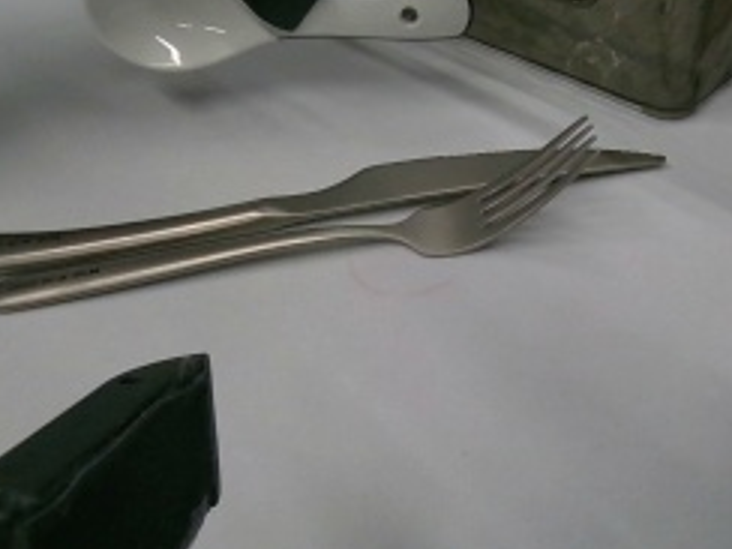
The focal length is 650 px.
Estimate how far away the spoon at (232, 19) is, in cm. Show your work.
Actual size ≈ 13.3 cm
Edges: (94, 19), (466, 19)
Apparent size = 466 - 94 = 372 px
Distance = focal length × actual size / apparent size = 650 × 13.3 / 372 = 23.2 cm
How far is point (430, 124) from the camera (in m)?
0.23
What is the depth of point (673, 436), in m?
0.15
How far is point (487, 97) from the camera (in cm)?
23.9
